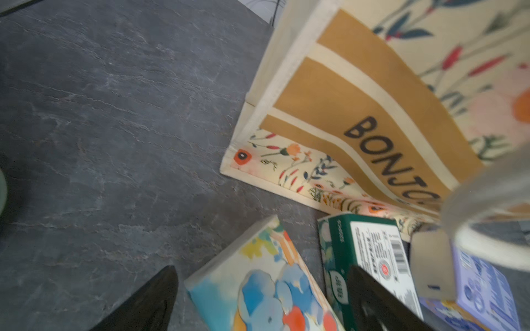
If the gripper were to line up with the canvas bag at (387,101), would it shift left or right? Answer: right
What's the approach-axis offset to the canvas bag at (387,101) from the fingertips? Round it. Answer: 7cm
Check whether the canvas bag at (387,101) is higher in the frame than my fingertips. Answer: yes
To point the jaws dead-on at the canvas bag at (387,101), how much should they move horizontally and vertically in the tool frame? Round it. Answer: 8cm right, 7cm up
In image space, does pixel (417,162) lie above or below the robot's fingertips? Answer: above
